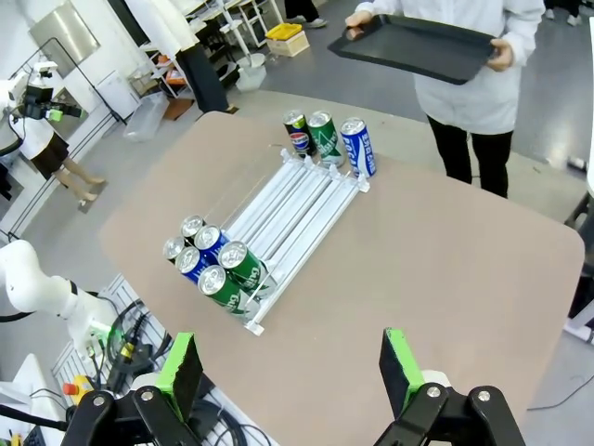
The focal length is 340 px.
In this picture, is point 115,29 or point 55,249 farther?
point 115,29

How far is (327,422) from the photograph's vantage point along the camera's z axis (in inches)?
18.81

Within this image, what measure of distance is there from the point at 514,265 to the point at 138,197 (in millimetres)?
1032

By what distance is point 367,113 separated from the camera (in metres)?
2.220

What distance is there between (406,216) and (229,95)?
2867 millimetres

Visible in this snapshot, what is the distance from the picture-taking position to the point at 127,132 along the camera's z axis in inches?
118.06

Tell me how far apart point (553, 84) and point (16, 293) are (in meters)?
3.102

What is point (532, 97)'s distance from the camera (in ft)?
5.947

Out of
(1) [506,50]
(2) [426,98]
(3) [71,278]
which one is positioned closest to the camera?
(1) [506,50]

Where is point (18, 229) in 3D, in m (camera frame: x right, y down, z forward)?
(-3.773, -0.025, 3.421)

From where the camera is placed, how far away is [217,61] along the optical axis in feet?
10.153

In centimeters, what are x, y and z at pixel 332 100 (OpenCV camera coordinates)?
(26.2, -98.7, 242.6)

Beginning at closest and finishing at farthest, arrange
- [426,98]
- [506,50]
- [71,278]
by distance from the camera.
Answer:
[506,50] → [426,98] → [71,278]

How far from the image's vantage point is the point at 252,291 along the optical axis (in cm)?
57.9

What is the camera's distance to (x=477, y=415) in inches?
3.10

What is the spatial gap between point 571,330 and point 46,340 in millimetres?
3513

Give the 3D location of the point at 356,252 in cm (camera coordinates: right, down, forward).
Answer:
(11.0, 4.0, 62.8)

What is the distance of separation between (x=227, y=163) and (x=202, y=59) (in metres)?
1.840

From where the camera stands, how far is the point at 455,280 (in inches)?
20.98

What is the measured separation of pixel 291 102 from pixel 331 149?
2.057 m

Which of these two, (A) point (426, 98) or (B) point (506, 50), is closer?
(B) point (506, 50)

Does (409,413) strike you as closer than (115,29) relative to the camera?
Yes

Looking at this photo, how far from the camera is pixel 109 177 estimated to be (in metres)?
3.093
